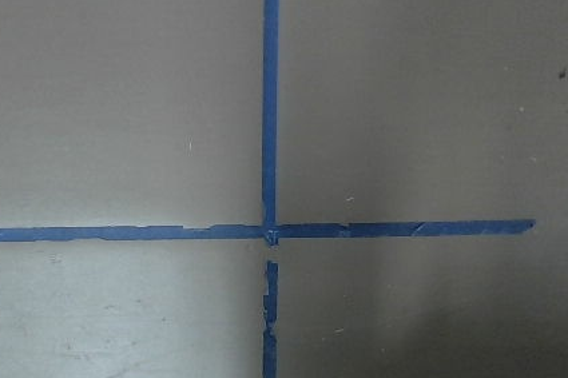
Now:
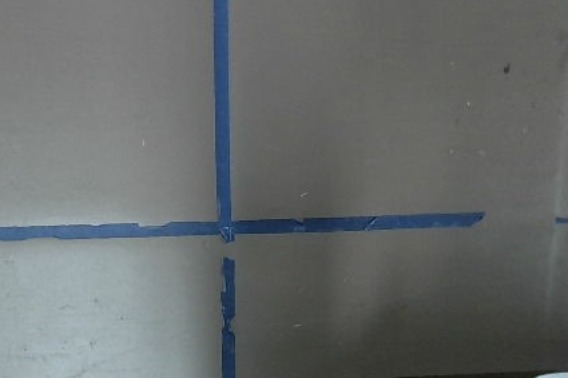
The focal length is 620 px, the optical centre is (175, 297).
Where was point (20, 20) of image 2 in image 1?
[72, 25]
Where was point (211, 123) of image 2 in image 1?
[258, 127]
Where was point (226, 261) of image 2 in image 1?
[269, 264]
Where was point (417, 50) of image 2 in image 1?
[469, 55]
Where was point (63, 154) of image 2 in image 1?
[110, 156]
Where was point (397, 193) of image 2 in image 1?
[445, 199]
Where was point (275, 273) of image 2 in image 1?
[319, 277]
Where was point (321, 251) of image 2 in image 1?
[366, 257]
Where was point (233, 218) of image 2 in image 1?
[277, 222]
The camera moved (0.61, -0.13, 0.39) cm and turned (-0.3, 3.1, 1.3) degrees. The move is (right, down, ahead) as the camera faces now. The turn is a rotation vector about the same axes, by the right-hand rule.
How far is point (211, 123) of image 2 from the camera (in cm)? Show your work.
In image 1: (258, 127)
Lens distortion: small
Without the rotation = (258, 127) rotated by (0.3, -3.1, -1.3) degrees = (220, 123)
Disparity in x = 220 - 211 = 9 px, too small to triangulate
Estimated depth: about 43.1 cm
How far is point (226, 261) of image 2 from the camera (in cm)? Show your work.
In image 1: (269, 264)
Lens distortion: small
Without the rotation = (269, 264) rotated by (0.3, -3.1, -1.3) degrees = (234, 259)
Disparity in x = 234 - 226 = 8 px, too small to triangulate
Estimated depth: about 44.9 cm
